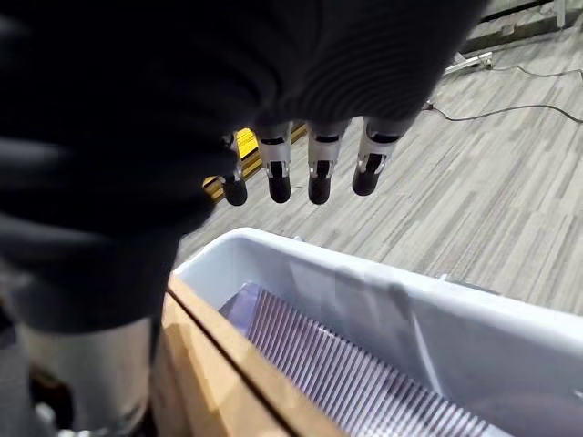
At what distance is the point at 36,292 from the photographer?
0.062m

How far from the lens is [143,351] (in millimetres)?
83

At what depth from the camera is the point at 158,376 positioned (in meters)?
0.120

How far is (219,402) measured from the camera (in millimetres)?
100

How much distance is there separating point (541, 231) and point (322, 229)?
0.585 metres

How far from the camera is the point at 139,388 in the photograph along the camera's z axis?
0.087 m

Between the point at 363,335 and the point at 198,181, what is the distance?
0.726 feet

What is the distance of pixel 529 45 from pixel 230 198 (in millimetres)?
1983

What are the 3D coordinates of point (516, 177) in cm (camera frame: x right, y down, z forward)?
(70.3, -16.4, 84.6)

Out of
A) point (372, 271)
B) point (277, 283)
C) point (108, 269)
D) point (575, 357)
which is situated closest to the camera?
point (108, 269)

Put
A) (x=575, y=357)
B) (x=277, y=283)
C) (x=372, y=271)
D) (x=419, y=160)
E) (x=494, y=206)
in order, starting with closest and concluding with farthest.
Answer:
(x=575, y=357)
(x=372, y=271)
(x=277, y=283)
(x=494, y=206)
(x=419, y=160)

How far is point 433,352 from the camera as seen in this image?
19.5 cm

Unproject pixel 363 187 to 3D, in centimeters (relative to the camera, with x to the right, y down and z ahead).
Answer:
(4.4, -2.3, 14.6)

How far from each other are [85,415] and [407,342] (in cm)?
19.8

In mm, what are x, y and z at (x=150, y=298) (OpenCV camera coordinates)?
(-33, 17, 76)

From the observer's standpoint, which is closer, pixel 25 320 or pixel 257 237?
pixel 25 320

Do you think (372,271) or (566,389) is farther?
(372,271)

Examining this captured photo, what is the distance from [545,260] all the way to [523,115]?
27.01 inches

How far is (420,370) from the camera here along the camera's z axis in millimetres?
207

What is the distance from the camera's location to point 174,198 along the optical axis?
6.4 centimetres

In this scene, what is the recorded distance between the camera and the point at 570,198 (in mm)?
726

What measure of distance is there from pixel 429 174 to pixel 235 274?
36.03 inches

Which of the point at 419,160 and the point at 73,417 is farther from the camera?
the point at 419,160
